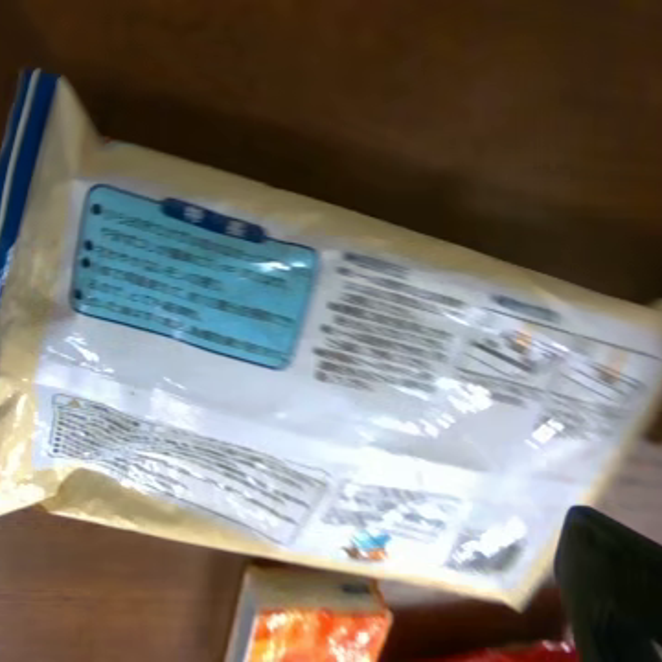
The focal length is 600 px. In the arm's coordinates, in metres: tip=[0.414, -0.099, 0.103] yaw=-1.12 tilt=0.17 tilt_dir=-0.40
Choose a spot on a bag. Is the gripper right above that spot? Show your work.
Bag: at (263, 379)
Spot straight below the gripper: (232, 369)
Error right in the image ≈ 0.009 m
Error up in the image ≈ -0.003 m
Image right, in the arm's axes = (cos(yaw), sin(yaw)) = (cos(-1.12), sin(-1.12)) = (0.436, -0.900)
Image up, in the arm's axes = (-sin(yaw), cos(yaw)) = (0.900, 0.436)
Move = error right · image right + error up · image up = 0.009 · (0.436, -0.900) + (-0.003) · (0.900, 0.436) = (0.001, -0.009) m
Goal = tip + move = (0.414, -0.099) + (0.001, -0.009) = (0.415, -0.108) m
Length of the move = √(0.001² + (-0.009)²) = 0.009 m
Lined up (within 0.02 m)? 0.009 < 0.02, so yes
